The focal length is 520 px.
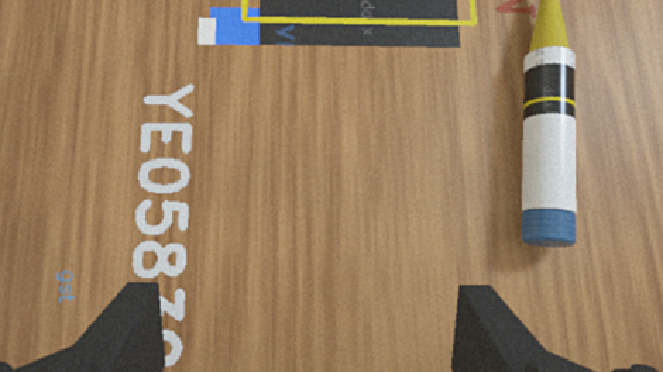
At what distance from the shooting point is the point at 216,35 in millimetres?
198

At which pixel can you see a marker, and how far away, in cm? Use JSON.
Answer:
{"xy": [549, 128], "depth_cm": 18.6}

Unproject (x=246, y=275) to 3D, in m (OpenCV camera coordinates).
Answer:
(-0.030, 0.031, 0.180)

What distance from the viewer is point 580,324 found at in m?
0.19

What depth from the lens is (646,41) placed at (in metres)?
0.22

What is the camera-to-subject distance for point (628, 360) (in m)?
0.19

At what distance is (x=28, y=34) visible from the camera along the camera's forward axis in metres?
0.19

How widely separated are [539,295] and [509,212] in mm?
31

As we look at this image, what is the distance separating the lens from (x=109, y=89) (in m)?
0.19

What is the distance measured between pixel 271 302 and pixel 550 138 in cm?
11.3

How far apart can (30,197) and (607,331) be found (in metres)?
0.21

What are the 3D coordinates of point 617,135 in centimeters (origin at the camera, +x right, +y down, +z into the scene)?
(11.0, -1.9, 20.6)

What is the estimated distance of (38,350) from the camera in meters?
0.17

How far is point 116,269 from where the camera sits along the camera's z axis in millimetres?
176

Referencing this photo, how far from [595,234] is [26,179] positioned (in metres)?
0.21
